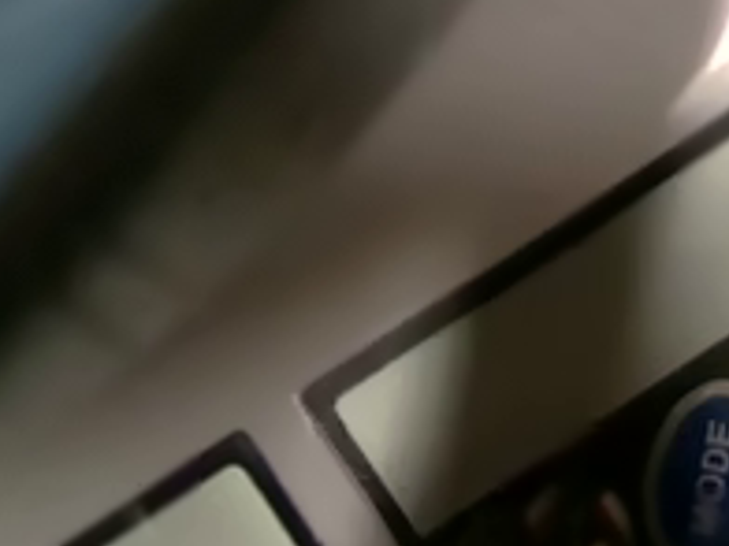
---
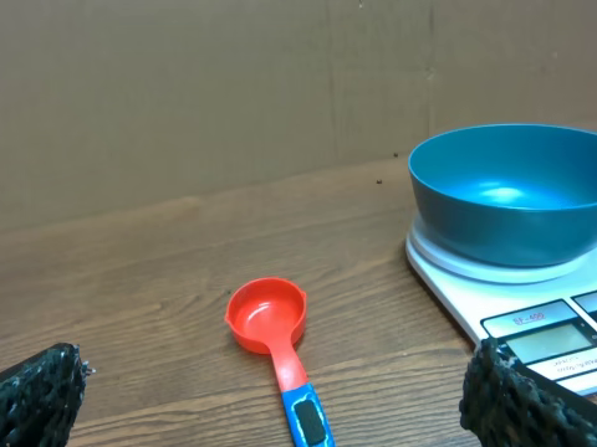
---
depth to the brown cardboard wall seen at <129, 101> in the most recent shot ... 20.8 inches
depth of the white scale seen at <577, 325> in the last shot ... 11.1 inches
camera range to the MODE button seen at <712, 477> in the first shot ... 3.9 inches
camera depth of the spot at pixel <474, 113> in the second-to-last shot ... 3.9 inches
